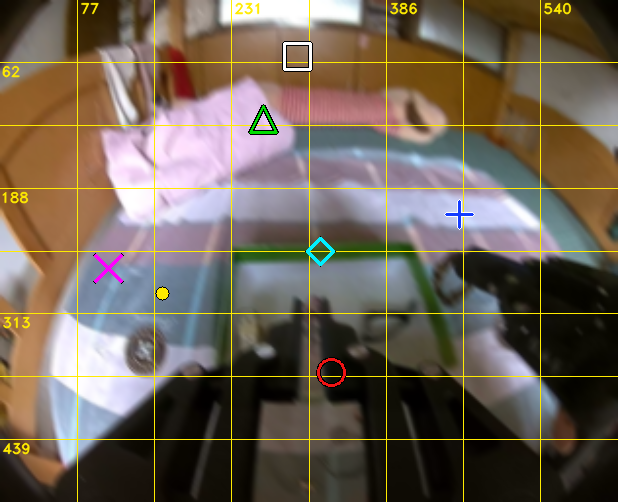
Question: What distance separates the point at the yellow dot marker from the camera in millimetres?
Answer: 345

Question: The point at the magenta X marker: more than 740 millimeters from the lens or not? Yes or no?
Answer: no

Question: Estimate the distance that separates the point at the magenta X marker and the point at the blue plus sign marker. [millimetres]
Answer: 834

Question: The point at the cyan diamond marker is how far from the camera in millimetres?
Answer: 344

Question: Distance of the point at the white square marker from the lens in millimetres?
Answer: 867

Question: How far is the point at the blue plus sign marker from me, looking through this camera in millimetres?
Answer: 523

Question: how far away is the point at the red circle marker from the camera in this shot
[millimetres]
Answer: 74

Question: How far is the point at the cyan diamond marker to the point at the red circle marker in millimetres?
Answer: 272

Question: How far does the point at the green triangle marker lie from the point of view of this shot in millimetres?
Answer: 608

